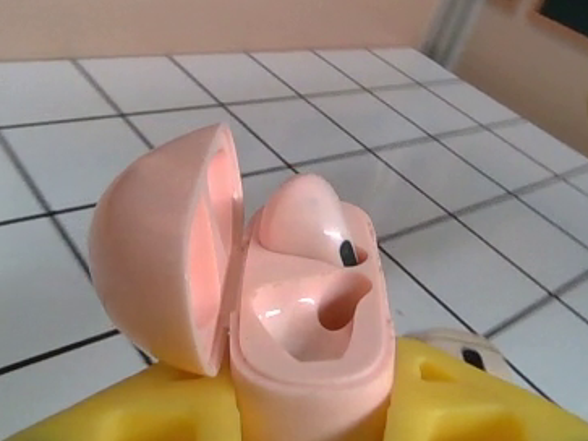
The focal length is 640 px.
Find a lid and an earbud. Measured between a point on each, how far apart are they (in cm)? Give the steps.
Lid: at (167, 227), depth ≈ 7.2 cm
Earbud: at (303, 219), depth ≈ 9.2 cm
Difference in the image plane ≈ 1.6 cm
Depth difference = 9.2 - 7.2 = 2.0 cm
Total distance = √(difference in the image plane² + depth difference²) = √(1.6² + 2.0²) = 2.6 cm
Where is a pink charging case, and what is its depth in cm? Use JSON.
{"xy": [209, 300], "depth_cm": 7.7}
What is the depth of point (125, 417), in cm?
6.8
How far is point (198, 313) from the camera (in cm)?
7.1
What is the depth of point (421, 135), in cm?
65.4
